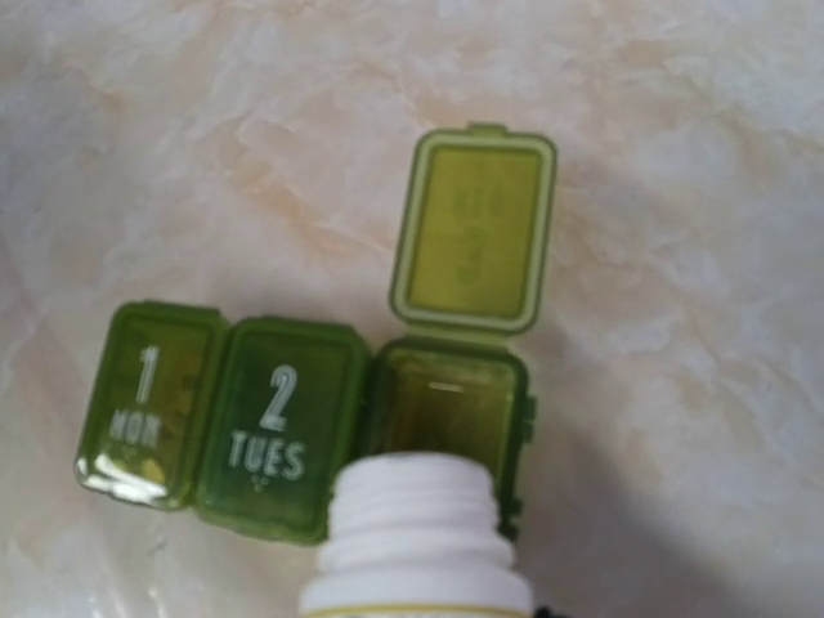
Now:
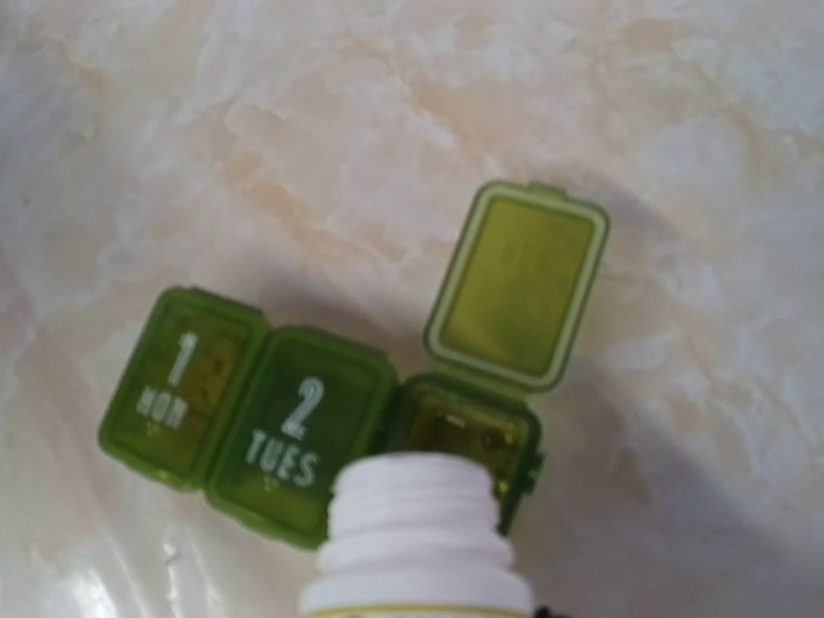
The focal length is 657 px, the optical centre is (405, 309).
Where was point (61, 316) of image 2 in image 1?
[63, 312]
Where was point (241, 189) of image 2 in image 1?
[249, 194]
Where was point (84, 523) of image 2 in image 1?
[67, 513]
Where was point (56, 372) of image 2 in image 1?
[52, 365]
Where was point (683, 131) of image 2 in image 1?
[677, 135]
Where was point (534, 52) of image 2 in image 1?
[533, 70]
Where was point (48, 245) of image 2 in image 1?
[56, 247]
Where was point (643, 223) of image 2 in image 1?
[641, 216]
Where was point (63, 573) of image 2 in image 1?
[41, 565]
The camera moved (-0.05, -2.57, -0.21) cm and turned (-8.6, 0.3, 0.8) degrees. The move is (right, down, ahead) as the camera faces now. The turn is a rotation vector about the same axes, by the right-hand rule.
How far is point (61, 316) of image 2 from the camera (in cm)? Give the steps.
Match in image 1: (63, 312)
Lens distortion: too large to triangulate
Depth by eye ~ 17.5 cm
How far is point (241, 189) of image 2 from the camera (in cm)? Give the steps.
Match in image 1: (249, 194)
Lens distortion: small
With the camera's turn undone = (249, 194) rotated by (8.6, -0.3, -0.8) degrees = (237, 91)
Parallax in y = 91 - 189 = -98 px
Pixels from centre = 91 - 309 = -218 px
Depth = (focal length * move down - pixels from centre * move ahead) / parallax = (657 * (-2.57) - (-218) * (-0.21)) / (-98) = (-1688.49 - 45.78) / (-98) = -1734.27 / (-98) = 17.7 cm
